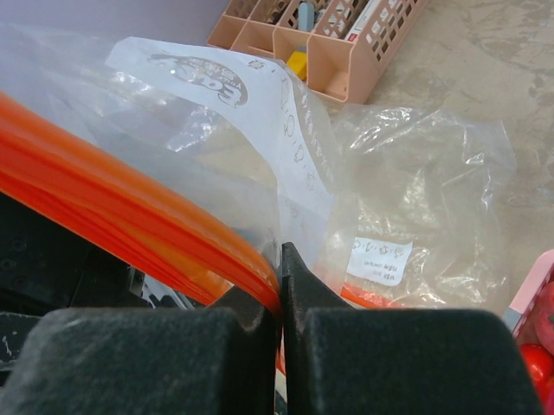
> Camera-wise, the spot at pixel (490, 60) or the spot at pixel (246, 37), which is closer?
the spot at pixel (490, 60)
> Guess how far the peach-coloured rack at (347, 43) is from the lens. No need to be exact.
45 centimetres
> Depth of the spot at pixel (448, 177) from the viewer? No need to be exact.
42 centimetres
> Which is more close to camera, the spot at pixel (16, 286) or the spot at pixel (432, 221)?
the spot at pixel (16, 286)
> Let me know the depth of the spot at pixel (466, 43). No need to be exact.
45 centimetres
